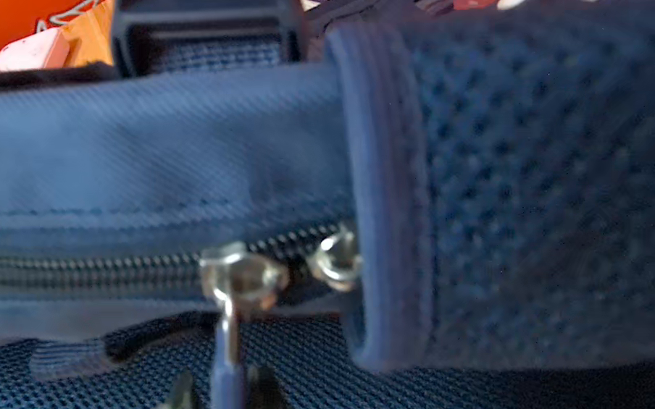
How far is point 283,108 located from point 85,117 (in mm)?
30

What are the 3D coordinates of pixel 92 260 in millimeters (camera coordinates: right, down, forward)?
(-40, 9, 78)

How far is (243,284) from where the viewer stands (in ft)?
0.255

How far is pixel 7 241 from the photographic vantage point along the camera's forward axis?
78mm

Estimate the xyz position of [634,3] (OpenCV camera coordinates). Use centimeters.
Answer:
(3.4, -2.2, 6.1)

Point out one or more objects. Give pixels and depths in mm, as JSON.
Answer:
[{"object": "bag", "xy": [117, 149], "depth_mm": 70}]

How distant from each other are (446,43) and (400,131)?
0.011 metres

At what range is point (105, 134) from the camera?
0.224 ft

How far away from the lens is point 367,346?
0.078 meters

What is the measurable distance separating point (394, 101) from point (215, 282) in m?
0.038

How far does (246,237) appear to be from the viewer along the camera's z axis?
76 millimetres

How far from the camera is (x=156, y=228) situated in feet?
0.247

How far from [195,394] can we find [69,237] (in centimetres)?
3.4

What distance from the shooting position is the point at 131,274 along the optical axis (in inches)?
3.13

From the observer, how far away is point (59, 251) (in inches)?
3.07
